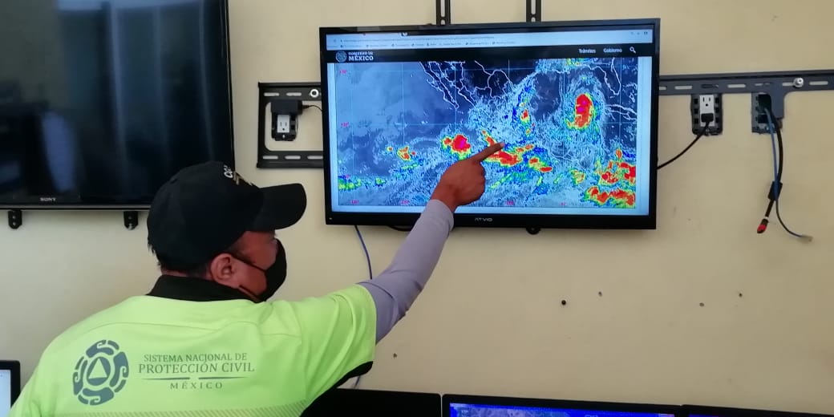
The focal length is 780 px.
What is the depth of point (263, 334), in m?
1.307
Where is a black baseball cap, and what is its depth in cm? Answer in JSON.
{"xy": [216, 212], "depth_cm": 137.9}
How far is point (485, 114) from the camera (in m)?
1.835
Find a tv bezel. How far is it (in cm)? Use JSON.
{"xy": [497, 218], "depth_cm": 185.6}
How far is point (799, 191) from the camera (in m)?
1.822
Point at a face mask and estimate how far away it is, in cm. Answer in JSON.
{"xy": [273, 273], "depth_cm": 149.6}
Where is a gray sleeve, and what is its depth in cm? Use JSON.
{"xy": [410, 267], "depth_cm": 145.7}
